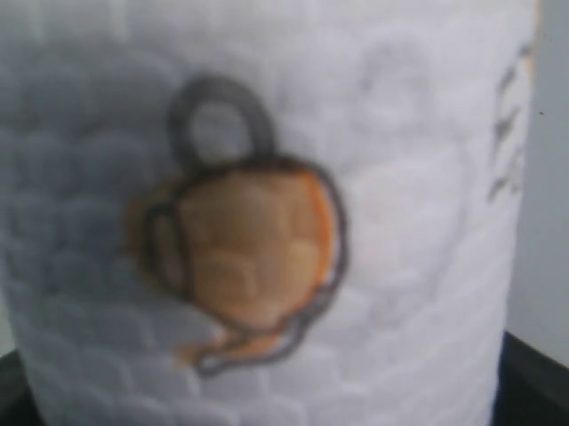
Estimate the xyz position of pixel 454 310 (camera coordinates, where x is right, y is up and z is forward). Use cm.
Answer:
(2.5, -1.7, 6.3)

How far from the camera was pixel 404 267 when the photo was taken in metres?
0.058

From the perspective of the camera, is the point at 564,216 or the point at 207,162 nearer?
the point at 207,162

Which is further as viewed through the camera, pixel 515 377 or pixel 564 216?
pixel 564 216

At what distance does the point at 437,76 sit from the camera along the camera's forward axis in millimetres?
53

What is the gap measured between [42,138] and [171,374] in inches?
1.34

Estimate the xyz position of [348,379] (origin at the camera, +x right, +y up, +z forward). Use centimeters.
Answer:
(0.9, -2.5, 6.0)

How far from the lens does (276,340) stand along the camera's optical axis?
2.26 inches

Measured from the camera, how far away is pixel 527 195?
385 mm

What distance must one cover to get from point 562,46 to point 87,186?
16.97 inches

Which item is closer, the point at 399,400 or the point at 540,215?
the point at 399,400

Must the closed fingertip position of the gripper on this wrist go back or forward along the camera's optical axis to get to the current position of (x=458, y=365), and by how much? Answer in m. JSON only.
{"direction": "back", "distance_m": 0.054}

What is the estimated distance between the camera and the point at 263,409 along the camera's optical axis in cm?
6.1

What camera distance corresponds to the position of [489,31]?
0.178 ft

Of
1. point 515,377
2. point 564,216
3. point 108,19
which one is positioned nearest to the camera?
point 108,19

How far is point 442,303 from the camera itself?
6.2 centimetres

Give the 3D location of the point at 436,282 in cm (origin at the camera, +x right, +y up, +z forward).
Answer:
(2.1, -1.2, 6.0)

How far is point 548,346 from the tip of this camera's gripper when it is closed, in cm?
35.5

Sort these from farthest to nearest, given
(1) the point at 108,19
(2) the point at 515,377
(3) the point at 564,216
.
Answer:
(3) the point at 564,216 > (2) the point at 515,377 > (1) the point at 108,19

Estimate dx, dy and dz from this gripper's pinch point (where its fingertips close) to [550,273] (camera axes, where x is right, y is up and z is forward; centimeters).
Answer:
(22.8, -3.6, 25.5)

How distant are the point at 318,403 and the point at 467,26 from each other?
0.052 m

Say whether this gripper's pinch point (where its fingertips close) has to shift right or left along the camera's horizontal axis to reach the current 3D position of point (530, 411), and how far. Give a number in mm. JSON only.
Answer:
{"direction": "right", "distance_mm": 40}

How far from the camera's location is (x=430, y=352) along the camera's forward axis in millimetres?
63

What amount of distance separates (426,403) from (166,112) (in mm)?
55

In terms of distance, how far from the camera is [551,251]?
375 millimetres

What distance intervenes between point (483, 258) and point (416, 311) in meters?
0.013
